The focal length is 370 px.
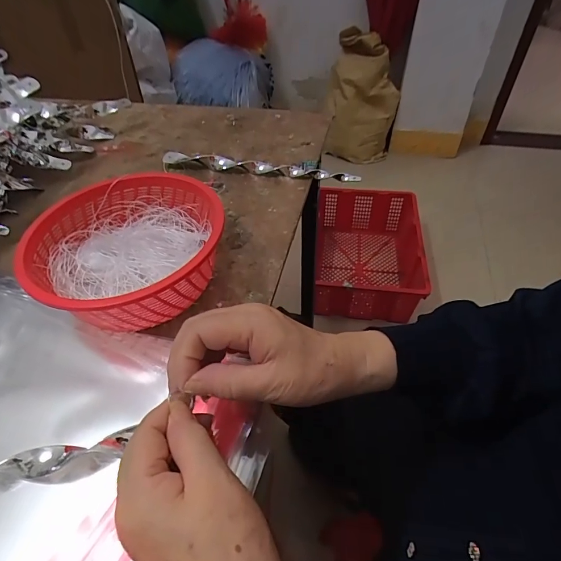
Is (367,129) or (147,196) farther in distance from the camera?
(367,129)

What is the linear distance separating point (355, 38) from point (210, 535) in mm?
1890

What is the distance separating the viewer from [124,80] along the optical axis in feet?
3.42

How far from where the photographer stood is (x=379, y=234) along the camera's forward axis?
151.3 centimetres

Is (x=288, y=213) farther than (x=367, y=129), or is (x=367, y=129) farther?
(x=367, y=129)

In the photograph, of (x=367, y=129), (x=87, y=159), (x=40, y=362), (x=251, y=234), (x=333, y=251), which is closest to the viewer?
(x=40, y=362)

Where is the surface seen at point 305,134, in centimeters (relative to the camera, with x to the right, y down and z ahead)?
(4.0, -23.5, 59.0)

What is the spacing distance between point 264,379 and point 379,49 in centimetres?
179.8

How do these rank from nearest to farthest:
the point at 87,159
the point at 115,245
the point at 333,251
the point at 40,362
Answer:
1. the point at 40,362
2. the point at 115,245
3. the point at 87,159
4. the point at 333,251

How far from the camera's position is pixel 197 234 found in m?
0.40

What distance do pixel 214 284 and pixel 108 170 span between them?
31.3 cm

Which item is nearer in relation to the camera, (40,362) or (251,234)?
(40,362)

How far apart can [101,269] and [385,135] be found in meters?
1.81

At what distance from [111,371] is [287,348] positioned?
16.7 centimetres

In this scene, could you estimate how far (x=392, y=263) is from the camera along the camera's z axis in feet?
4.56

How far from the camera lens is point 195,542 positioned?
16.9 cm

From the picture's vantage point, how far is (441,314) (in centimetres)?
35.7

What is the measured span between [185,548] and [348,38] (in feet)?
6.27

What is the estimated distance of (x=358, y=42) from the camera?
63.08 inches

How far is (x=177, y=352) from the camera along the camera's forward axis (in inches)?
9.48

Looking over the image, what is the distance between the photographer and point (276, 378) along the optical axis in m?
0.23

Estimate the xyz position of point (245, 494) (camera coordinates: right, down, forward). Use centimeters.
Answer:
(-1.8, 11.0, 19.1)

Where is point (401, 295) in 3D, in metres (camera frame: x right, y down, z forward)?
(0.352, 0.043, 1.086)
